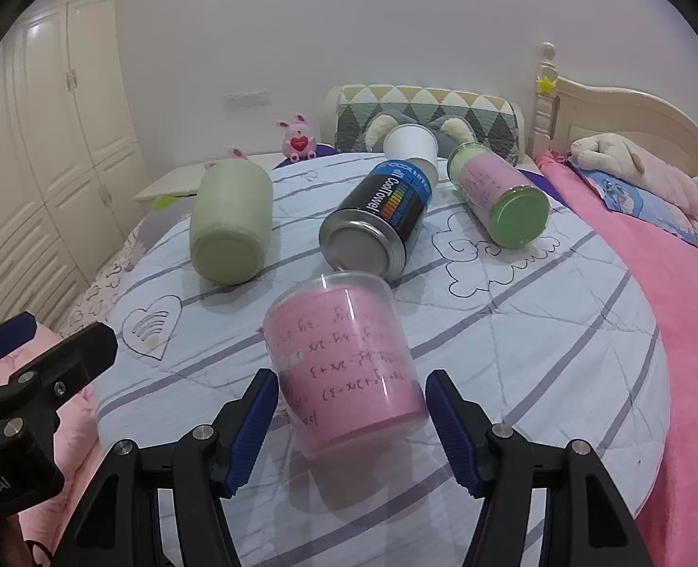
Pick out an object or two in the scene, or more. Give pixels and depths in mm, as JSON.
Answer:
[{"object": "green lid", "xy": [502, 204], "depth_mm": 213}, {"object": "white paper cup", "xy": [410, 143], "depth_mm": 313}, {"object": "pale green cup", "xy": [230, 224], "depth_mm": 195}]

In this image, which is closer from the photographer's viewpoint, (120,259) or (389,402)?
(389,402)

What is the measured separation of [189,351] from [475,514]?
0.638 ft

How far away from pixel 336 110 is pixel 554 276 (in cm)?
99.6

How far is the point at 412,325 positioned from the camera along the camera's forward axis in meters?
0.184

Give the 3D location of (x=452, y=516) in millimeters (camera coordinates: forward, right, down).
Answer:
(94, 47, 103)

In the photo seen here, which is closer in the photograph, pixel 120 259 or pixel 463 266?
pixel 463 266

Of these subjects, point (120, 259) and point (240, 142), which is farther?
point (240, 142)

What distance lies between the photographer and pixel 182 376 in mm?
159

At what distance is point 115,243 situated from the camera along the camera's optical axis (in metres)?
1.414

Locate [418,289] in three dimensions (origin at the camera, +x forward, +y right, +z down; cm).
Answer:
(20.8, 5.0, 0.4)

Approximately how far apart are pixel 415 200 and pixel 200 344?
189 mm

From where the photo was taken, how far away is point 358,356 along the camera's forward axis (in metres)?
0.103

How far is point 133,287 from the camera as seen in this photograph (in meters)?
0.230

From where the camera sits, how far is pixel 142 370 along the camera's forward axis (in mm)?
161

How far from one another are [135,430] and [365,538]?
0.483 feet

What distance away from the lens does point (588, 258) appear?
22.4cm

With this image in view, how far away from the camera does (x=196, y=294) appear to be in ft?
0.707
